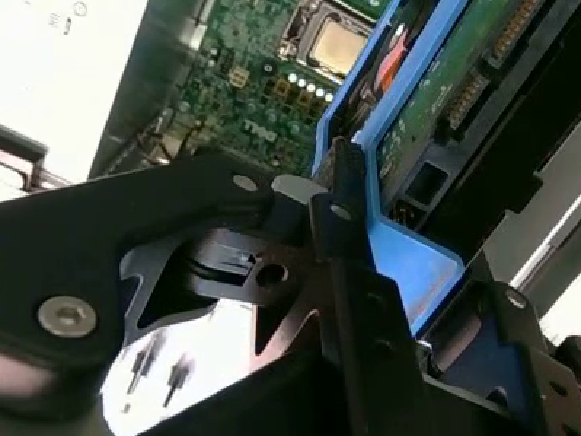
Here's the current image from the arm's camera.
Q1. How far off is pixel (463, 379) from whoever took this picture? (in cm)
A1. about 11.2 cm

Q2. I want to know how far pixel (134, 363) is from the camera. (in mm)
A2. about 568 mm

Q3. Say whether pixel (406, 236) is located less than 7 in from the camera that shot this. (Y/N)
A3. Y

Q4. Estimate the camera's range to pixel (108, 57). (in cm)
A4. about 28.9 cm

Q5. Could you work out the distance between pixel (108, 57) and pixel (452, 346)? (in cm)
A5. about 23.1 cm

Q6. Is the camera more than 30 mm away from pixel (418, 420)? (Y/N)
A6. Y

